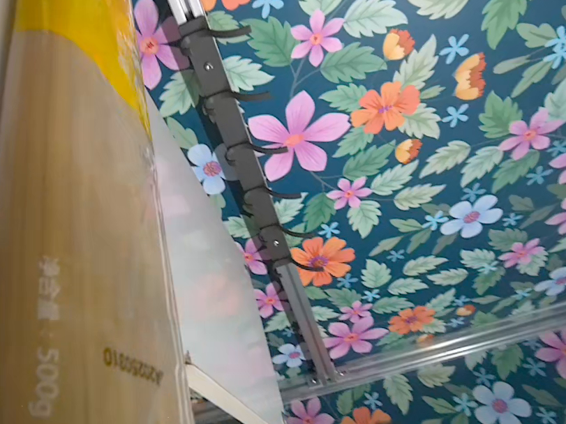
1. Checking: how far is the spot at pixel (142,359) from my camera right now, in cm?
Depth: 11.3 centimetres.
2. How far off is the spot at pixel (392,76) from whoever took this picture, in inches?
23.6 inches.
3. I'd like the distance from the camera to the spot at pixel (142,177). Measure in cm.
15.4 centimetres or so.
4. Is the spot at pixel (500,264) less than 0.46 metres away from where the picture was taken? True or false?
false
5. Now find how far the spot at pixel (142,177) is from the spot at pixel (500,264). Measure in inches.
My estimate is 34.2 inches.
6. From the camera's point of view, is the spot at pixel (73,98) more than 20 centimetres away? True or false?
false
